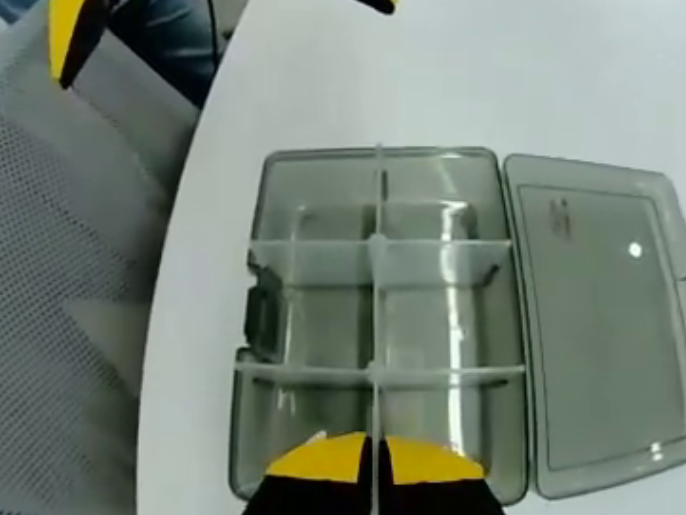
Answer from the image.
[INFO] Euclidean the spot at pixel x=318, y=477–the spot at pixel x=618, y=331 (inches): 6
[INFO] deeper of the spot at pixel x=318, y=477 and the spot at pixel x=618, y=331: spot at pixel x=618, y=331
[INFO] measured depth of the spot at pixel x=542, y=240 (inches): 7
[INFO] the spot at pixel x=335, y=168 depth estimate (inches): 8
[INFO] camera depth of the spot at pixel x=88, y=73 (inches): 8
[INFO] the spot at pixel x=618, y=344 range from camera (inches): 6
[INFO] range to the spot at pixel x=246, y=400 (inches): 6
